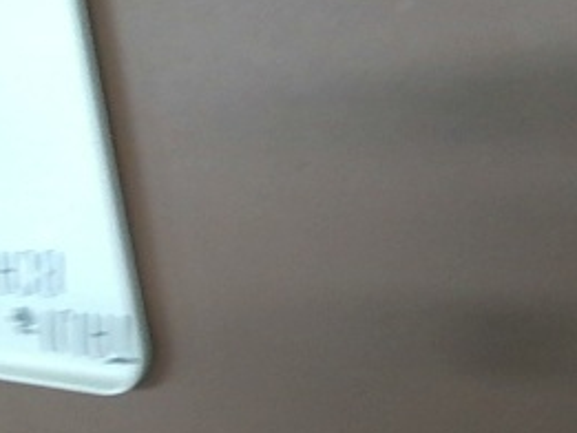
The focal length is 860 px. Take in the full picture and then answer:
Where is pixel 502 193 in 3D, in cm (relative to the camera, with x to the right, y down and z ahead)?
(9.2, -1.0, 36.3)

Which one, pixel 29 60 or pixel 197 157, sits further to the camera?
pixel 29 60

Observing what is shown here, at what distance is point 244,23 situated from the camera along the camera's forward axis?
421 mm

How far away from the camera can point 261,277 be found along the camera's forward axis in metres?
0.448

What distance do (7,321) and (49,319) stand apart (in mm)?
42

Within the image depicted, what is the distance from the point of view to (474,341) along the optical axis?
0.385m

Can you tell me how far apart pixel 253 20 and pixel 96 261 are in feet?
0.578

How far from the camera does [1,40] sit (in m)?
0.511

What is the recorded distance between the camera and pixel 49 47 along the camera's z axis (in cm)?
49.1

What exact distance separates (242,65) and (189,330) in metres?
0.152

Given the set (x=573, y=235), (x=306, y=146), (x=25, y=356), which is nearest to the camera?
(x=573, y=235)

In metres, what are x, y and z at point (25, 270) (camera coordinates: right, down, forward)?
(-0.161, 0.035, 0.549)

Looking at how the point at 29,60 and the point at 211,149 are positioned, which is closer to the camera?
the point at 211,149

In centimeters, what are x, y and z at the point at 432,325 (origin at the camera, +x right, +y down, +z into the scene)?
(6.8, 5.1, 39.6)

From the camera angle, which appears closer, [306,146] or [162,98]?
[306,146]

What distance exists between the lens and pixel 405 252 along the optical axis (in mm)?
396

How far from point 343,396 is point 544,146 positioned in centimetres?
16.8

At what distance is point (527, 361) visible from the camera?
1.217 feet

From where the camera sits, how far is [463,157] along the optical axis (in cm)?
37.0

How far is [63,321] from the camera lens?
1.776 ft

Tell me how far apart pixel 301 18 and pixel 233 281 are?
0.140 meters

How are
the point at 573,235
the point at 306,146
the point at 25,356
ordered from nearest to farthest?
the point at 573,235 < the point at 306,146 < the point at 25,356

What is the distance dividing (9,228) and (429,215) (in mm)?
283
